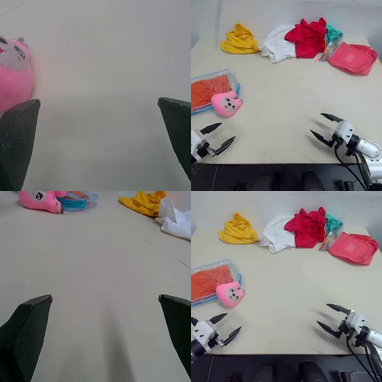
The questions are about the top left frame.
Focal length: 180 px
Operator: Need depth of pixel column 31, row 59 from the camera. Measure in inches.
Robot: 8 in
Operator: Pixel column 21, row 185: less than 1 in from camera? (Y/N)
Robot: N
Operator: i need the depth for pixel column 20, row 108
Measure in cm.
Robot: 8 cm
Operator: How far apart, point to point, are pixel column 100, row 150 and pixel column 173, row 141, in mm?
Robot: 43 mm
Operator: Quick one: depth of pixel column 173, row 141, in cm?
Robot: 9 cm
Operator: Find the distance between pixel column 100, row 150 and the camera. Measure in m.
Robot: 0.11 m
